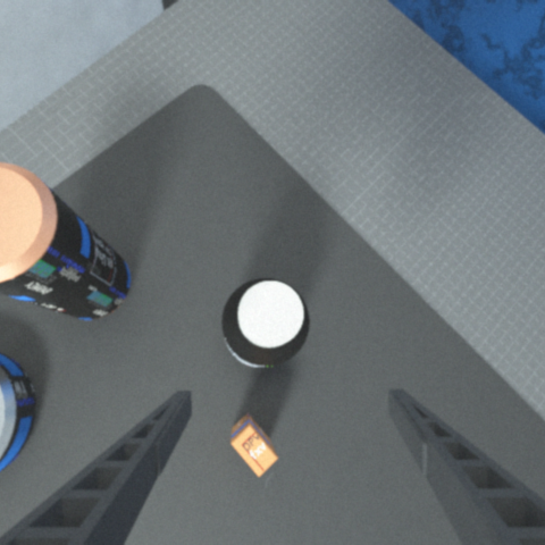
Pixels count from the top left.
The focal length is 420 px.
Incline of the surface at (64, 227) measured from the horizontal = 90°
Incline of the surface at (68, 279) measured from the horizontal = 90°
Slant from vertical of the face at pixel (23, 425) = 0°
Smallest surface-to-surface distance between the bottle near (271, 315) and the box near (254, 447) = 3.2 cm
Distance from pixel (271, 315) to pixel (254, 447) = 8.4 cm
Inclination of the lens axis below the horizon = 76°
